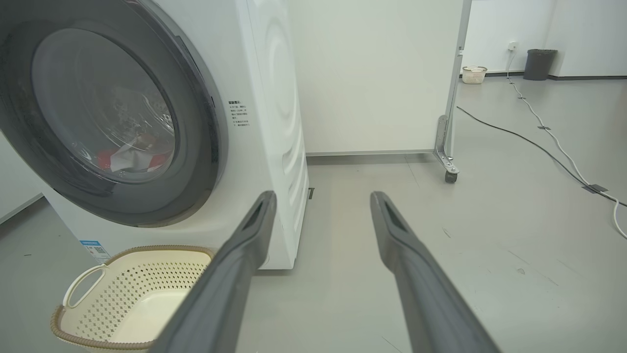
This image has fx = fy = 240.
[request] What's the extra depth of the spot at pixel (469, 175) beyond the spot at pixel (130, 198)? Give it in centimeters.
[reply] 48.8 cm
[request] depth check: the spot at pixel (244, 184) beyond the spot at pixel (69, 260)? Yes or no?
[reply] No
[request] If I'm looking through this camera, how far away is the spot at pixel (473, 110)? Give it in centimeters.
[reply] 165.5 cm
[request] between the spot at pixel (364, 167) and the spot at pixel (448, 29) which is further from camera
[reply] The spot at pixel (364, 167)
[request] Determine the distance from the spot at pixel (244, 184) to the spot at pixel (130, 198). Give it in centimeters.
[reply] 23.6 cm
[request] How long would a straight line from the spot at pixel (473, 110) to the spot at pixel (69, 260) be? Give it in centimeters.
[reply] 227.2 cm
